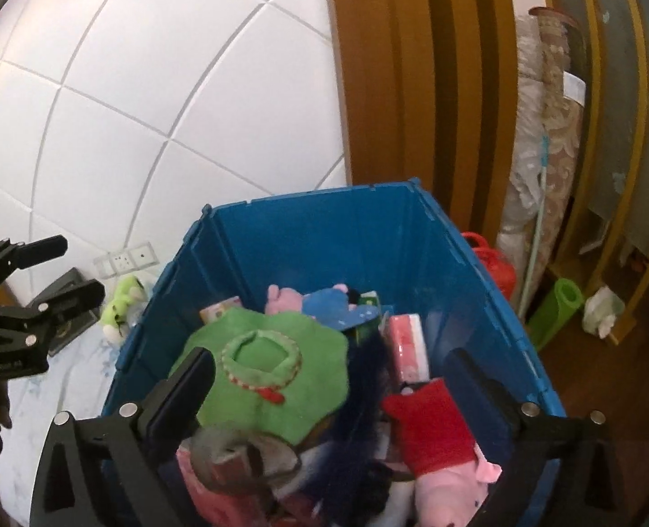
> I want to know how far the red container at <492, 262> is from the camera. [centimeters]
63.7 cm
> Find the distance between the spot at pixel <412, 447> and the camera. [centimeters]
22.3 cm
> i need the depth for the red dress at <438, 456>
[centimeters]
20.2 cm
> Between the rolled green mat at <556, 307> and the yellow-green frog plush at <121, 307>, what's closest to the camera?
the yellow-green frog plush
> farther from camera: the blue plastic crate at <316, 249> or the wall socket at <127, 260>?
the wall socket
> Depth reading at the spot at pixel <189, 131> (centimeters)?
58.0 cm
